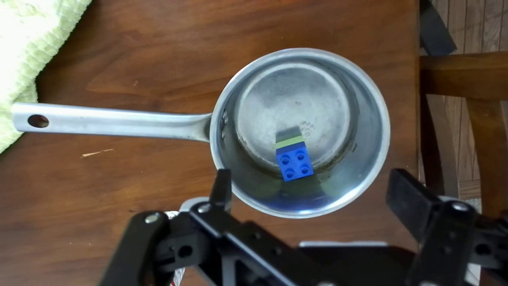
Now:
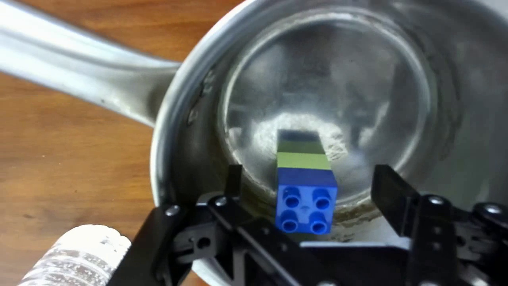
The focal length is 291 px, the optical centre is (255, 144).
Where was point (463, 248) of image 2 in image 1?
on the gripper
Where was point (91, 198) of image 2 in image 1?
[168, 194]
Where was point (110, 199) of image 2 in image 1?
[179, 193]
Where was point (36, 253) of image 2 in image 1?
hidden
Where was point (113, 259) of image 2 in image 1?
hidden
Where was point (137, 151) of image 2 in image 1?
[193, 161]
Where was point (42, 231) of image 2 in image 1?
hidden
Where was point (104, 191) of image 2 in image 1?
[175, 189]
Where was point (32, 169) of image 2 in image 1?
[134, 180]
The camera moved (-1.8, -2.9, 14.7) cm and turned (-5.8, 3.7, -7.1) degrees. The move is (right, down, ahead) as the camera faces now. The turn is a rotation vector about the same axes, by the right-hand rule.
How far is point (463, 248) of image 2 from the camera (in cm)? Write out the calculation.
Same point in image 1: it moves with the camera, so can't triangulate
Depth by eye ≈ 11.5 cm
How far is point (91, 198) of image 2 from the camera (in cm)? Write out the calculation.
Same point in image 1: (168, 194)
Lens distortion: small
Corrected for the turn = (168, 194) rotated by (5.8, -3.7, 7.1) degrees = (144, 153)
Disparity in x = 144 − 91 = 53 px
Pixels from centre = 144 − 255 = -111 px
Depth = (focal length × move right − pixels from centre × move ahead) ÷ disparity = (291 × (-1.8) − (-111) × 14.7) ÷ 53 = (-523.8 − (-1631.7)) ÷ 53 = 1107.9 ÷ 53 = 20.9 cm
